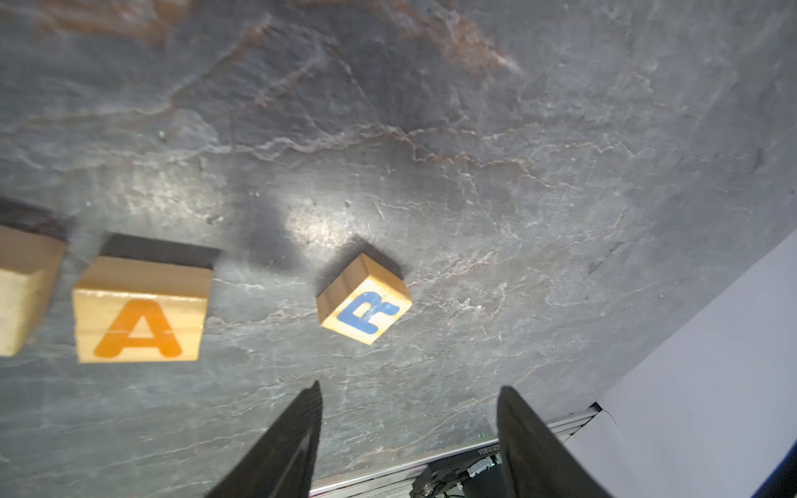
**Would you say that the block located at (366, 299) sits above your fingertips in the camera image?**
Yes.

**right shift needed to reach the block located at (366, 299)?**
No

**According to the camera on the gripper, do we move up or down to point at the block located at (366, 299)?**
In the wrist camera image, pointing straight at the block located at (366, 299) requires the gripper to move up.

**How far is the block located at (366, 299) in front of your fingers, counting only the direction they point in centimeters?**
Looking down the gripper's axis, the fingertips are behind the block located at (366, 299) by 3.0 centimeters.

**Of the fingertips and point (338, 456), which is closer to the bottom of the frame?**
Point (338, 456) is closer to the bottom edge than the fingertips.

